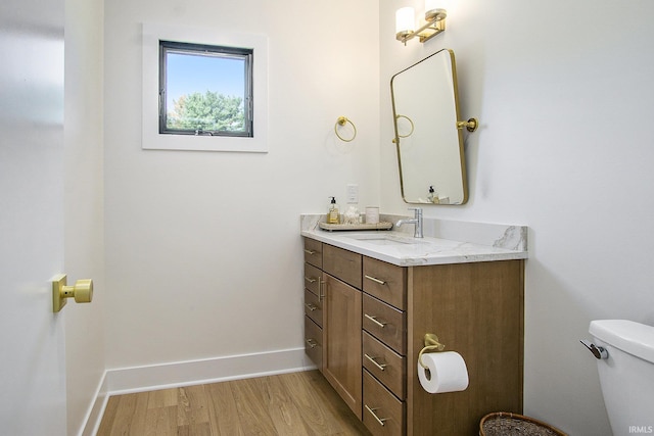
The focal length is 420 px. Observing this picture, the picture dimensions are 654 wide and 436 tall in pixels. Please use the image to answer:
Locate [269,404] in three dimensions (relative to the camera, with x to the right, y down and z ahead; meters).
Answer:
(-0.30, 0.98, 2.22)

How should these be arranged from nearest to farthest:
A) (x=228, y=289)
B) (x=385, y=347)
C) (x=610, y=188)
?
1. (x=610, y=188)
2. (x=385, y=347)
3. (x=228, y=289)

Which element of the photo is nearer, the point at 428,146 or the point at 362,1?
the point at 428,146

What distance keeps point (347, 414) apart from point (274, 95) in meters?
1.88

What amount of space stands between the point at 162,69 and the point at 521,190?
205 centimetres

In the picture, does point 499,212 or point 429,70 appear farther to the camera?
point 429,70

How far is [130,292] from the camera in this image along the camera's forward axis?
241 centimetres

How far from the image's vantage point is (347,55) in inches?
110

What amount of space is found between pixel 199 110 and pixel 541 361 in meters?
2.19

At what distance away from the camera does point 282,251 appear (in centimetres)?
267

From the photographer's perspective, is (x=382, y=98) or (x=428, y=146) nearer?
(x=428, y=146)

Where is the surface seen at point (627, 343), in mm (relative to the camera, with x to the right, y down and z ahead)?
(755, 315, 1061)

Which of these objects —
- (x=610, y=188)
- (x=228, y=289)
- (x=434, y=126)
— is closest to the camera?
(x=610, y=188)

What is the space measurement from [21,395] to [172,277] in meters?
2.00

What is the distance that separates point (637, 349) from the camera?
3.39ft

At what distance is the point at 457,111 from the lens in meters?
1.96

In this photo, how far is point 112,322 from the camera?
2393 millimetres

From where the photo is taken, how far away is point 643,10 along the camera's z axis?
1.22 m

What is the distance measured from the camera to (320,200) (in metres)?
2.75

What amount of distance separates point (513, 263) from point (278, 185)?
4.93 feet

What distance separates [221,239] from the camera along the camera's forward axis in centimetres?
255

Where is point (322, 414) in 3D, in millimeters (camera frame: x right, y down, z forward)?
(-23, 985, 2123)

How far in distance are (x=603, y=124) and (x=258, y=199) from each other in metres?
1.83
